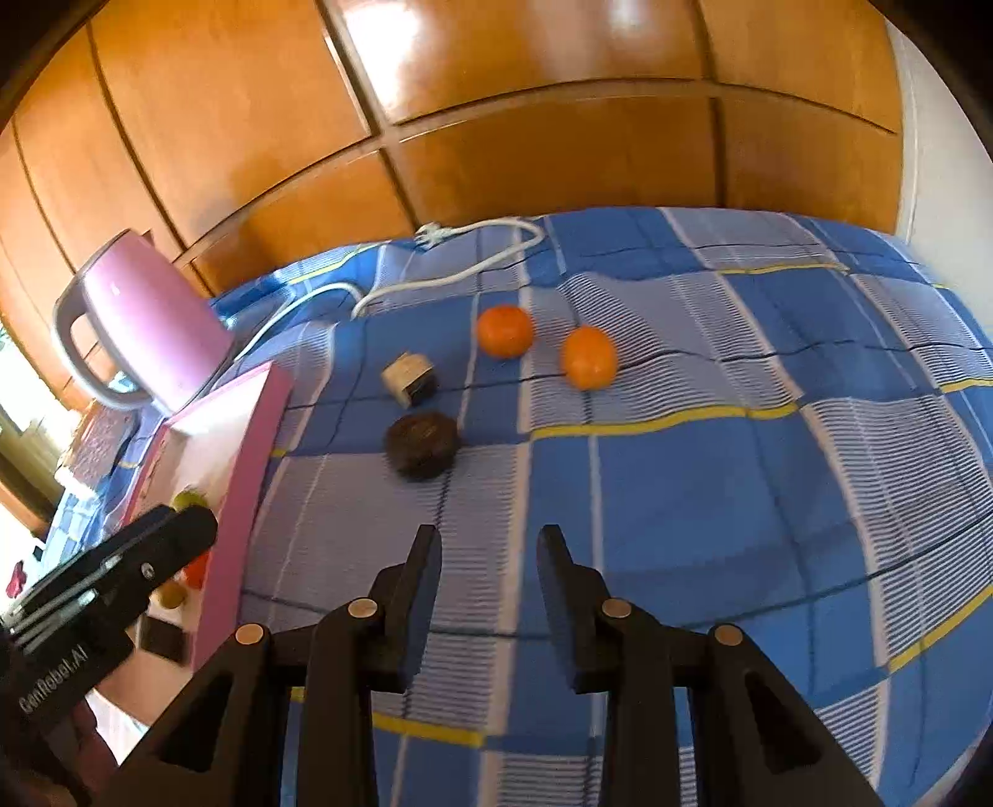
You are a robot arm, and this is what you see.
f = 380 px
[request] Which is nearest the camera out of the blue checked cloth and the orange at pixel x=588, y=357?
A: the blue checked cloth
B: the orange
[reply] A
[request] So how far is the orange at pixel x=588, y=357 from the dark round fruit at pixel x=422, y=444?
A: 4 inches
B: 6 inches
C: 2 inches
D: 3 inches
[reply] A
